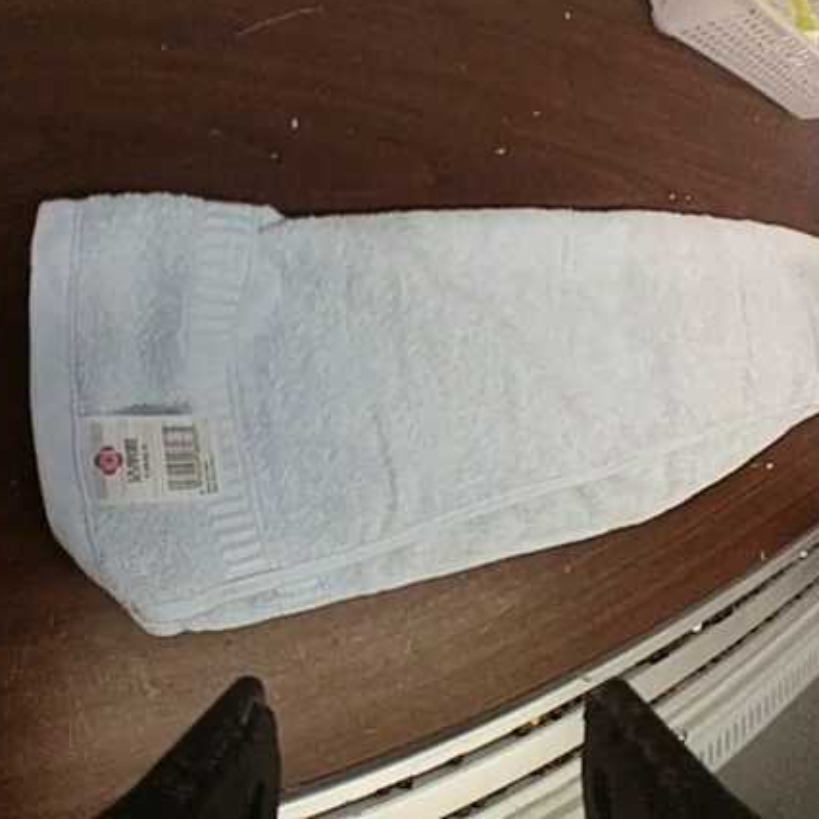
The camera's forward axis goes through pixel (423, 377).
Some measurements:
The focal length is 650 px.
> Please report the offset of the white tag from the fingertips as a signed x, y, z triple in inches along the camera axes x right, y down, z forward.
(-3.8, -0.9, 4.5)
